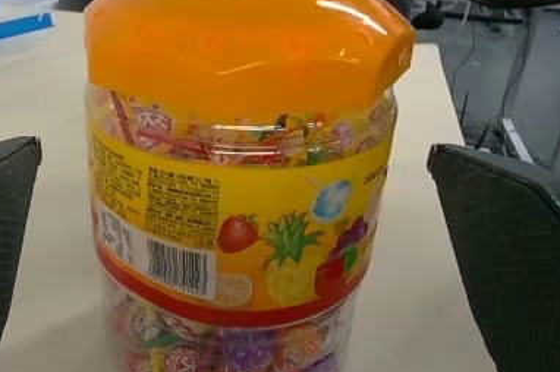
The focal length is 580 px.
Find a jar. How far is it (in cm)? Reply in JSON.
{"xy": [247, 68], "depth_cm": 18.1}
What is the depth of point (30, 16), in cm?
70.5
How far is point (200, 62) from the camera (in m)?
0.185
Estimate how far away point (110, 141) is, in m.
0.207
